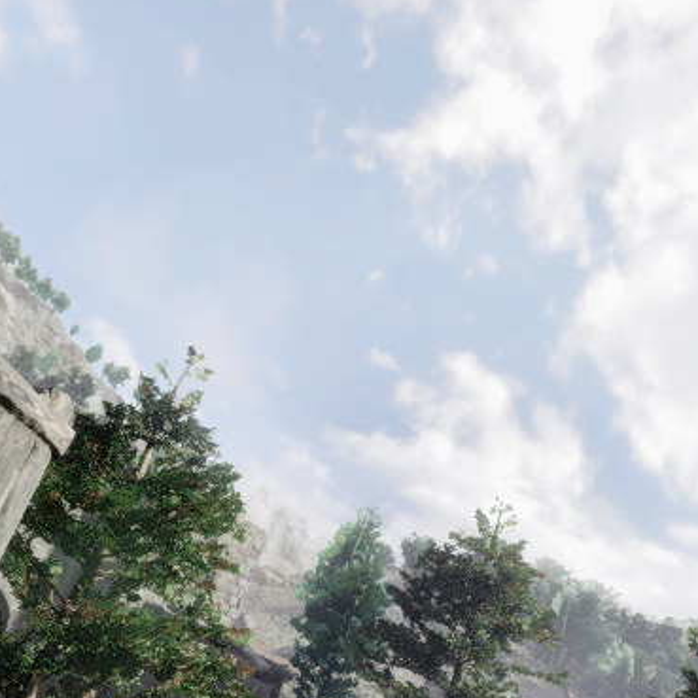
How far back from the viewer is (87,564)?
30.7ft

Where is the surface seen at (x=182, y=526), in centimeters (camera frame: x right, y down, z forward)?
(-269, 284, 938)

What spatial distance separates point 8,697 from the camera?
9074mm

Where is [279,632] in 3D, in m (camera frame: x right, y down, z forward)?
(-7.64, 29.77, 62.47)

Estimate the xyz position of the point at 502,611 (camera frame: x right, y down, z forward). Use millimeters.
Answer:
(4705, 8330, 19522)

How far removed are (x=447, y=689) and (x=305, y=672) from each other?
9341 millimetres

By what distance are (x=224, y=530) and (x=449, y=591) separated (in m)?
11.0

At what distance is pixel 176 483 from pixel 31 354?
52794 mm

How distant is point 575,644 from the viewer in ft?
254

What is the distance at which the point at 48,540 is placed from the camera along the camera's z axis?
9.39 meters

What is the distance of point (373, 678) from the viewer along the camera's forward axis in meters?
17.8

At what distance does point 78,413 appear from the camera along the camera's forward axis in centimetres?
1047

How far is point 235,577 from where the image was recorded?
992 inches

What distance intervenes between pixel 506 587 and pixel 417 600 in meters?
3.11

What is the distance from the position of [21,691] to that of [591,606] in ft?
275

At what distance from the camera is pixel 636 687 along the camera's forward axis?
64006 mm

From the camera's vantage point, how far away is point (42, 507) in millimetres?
8843
